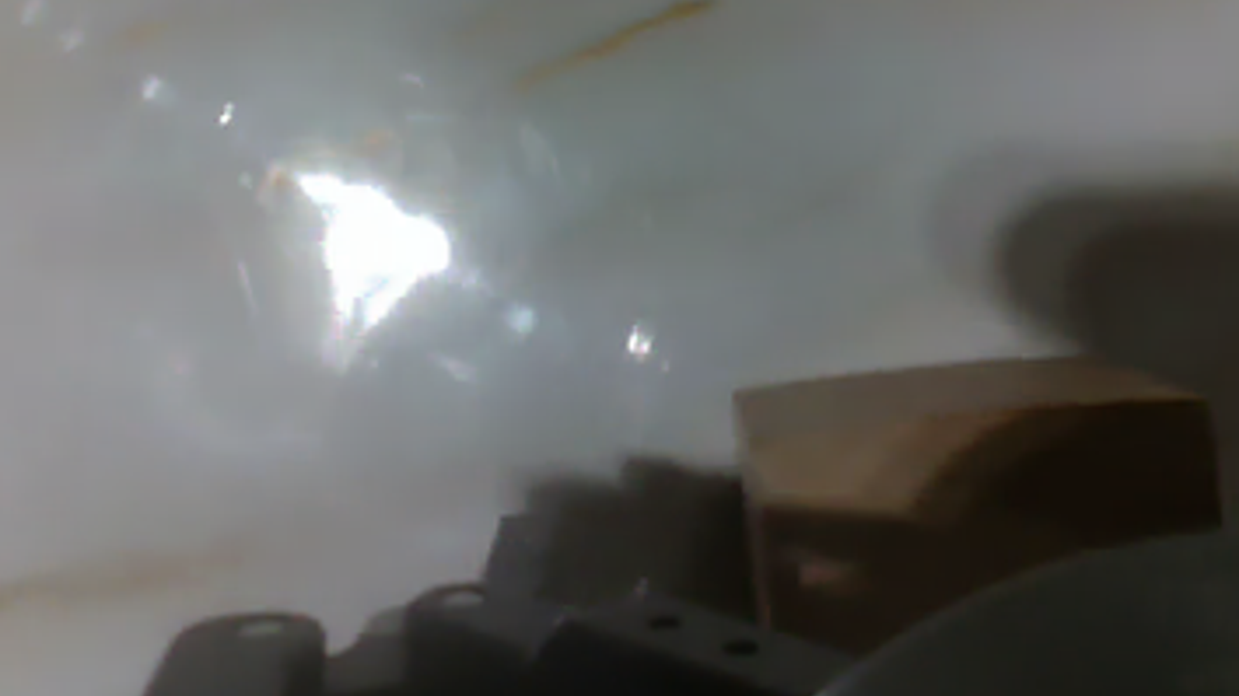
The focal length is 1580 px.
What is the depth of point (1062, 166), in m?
0.26
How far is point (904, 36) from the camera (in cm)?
26.3
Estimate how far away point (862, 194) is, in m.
0.26
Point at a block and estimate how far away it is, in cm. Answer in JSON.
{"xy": [939, 477], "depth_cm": 19.2}
